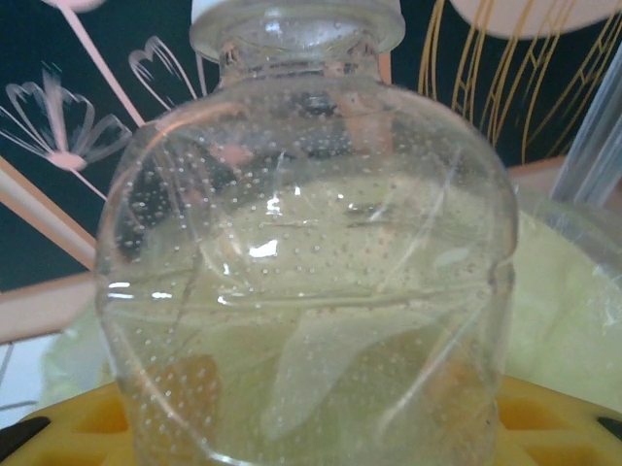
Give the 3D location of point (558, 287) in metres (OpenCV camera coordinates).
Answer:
(0.131, 0.027, 0.201)

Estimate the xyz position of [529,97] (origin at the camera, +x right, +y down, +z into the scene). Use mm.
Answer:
(215, -137, 374)

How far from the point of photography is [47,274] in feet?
1.56

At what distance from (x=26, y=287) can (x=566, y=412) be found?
0.59 m

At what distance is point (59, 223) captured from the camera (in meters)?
0.41

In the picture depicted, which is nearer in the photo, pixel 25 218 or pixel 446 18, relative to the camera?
pixel 446 18

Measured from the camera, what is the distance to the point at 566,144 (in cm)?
43.5

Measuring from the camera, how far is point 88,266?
0.48m

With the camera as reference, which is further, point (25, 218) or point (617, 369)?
point (25, 218)

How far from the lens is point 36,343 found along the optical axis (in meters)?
0.58

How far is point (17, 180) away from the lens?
0.36m

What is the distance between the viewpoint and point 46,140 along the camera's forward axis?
331 millimetres

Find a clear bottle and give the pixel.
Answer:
(306, 243)

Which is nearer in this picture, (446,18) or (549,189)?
(446,18)

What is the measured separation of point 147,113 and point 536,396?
0.34 metres

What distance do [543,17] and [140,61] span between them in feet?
1.07

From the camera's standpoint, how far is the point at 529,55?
13.27 inches

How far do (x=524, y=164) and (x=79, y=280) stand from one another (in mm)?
574
